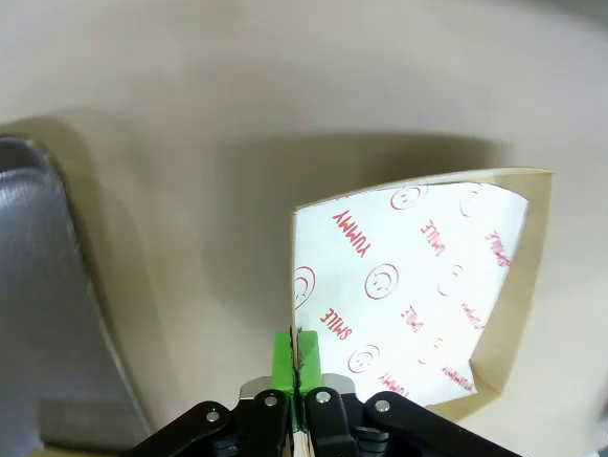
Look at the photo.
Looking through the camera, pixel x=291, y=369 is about 12 cm away.
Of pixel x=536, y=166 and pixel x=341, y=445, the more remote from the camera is pixel x=536, y=166.
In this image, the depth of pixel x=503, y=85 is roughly 16 cm.
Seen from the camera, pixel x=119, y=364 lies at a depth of 20 cm.
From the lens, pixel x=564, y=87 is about 17 cm away.
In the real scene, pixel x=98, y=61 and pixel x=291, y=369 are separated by 15 cm, point to point.
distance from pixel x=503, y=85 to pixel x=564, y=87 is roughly 5 cm
